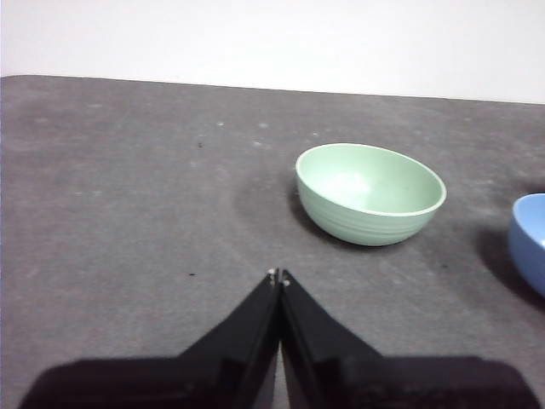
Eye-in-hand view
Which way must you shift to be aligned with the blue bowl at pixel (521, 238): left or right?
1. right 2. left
1
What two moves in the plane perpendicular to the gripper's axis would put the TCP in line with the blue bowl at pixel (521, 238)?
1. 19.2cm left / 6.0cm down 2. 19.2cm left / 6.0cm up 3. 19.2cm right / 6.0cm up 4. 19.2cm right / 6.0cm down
4
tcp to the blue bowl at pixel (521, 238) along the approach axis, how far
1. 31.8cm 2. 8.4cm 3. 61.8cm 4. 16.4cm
4
